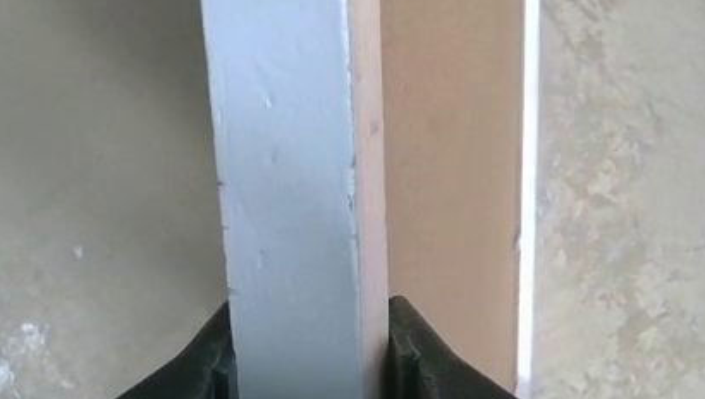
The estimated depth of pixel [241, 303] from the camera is 0.101 meters.
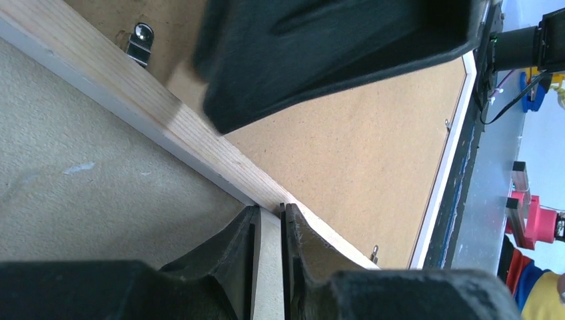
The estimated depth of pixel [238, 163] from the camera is 0.131 meters.
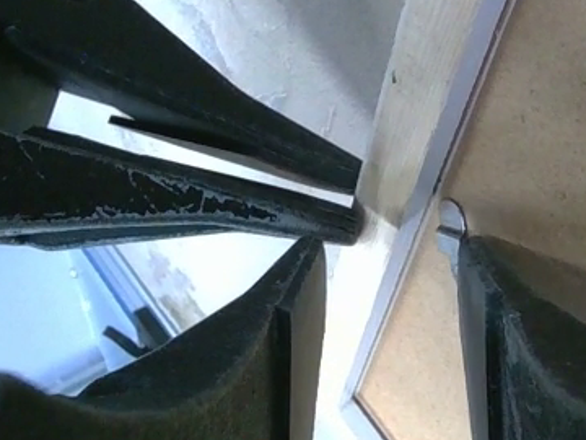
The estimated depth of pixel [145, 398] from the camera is 0.070 meters.
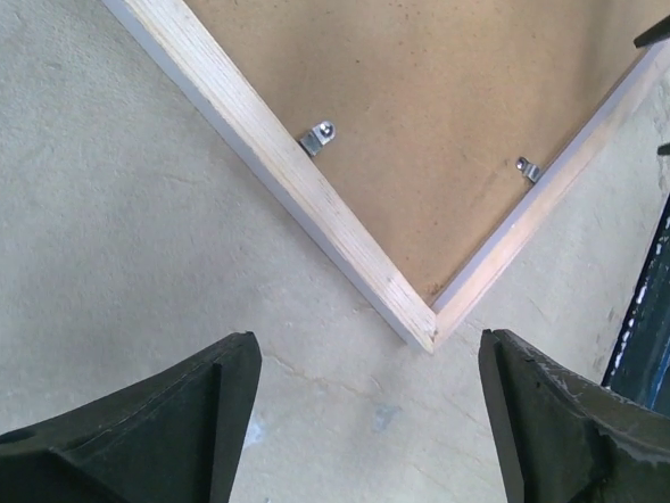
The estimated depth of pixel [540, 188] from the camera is 0.243 meters.
